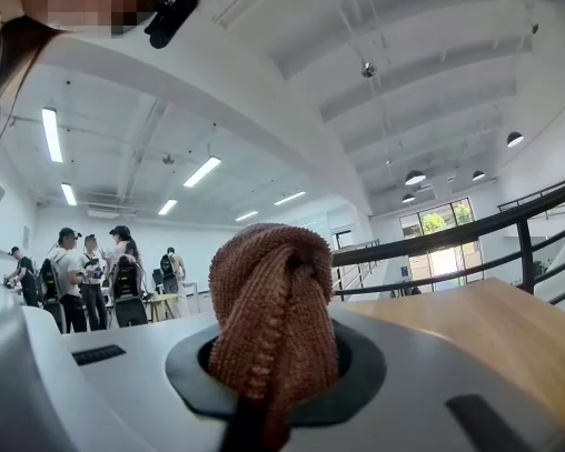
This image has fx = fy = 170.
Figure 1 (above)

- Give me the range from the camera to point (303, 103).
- 265 cm
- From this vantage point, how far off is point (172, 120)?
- 259 cm
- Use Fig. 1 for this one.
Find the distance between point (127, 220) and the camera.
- 496 cm
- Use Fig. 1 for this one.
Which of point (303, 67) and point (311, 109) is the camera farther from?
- Point (311, 109)
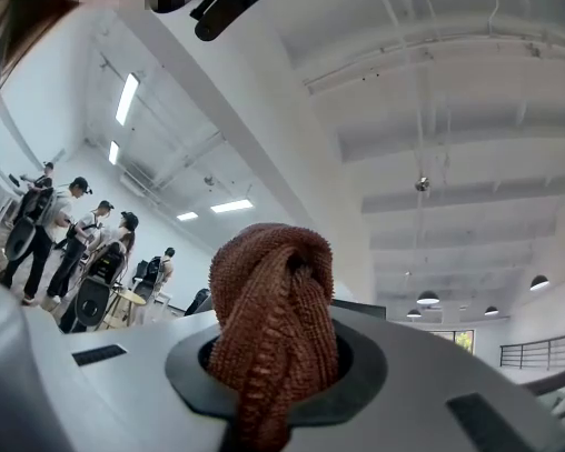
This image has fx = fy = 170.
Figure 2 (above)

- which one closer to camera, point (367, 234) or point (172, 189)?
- Point (367, 234)
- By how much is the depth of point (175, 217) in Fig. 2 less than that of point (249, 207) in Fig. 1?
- 152 cm
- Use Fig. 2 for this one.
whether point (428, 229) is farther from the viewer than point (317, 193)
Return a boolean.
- True
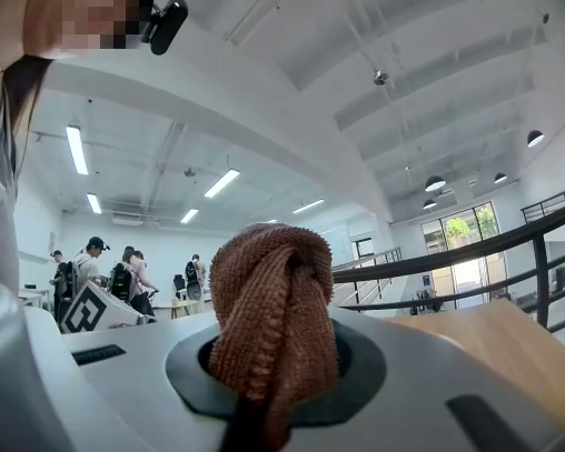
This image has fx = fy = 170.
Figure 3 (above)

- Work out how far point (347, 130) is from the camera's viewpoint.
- 347 cm
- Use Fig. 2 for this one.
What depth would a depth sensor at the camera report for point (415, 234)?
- 367 cm
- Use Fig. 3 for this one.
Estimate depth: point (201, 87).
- 97 cm
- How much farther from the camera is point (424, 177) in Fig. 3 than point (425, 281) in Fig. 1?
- 453 cm
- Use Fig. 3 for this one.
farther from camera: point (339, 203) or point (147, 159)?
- Point (339, 203)
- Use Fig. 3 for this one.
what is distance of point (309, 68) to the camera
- 203 cm
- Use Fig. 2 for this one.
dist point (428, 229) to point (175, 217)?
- 845 cm
